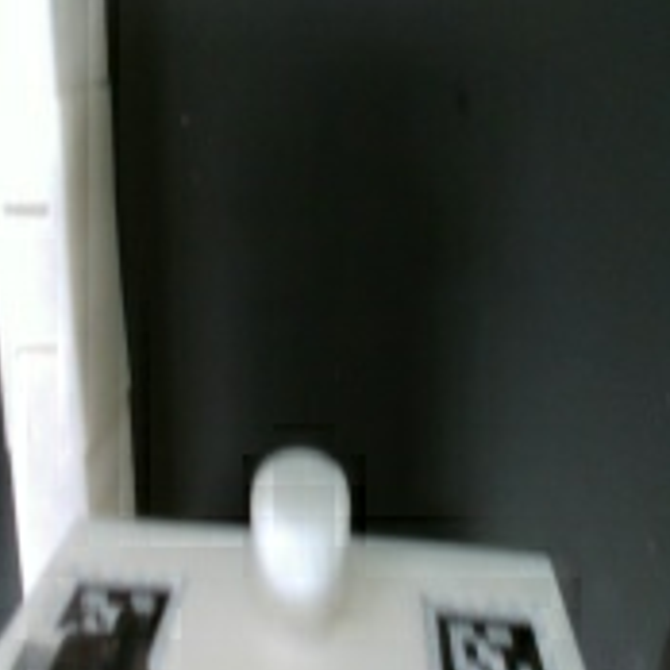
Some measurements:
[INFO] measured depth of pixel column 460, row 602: 0.128 metres
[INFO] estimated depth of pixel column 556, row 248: 0.178 metres
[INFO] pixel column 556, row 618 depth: 0.126 metres
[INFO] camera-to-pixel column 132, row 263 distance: 0.188 metres
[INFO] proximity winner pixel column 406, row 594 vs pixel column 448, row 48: pixel column 406, row 594
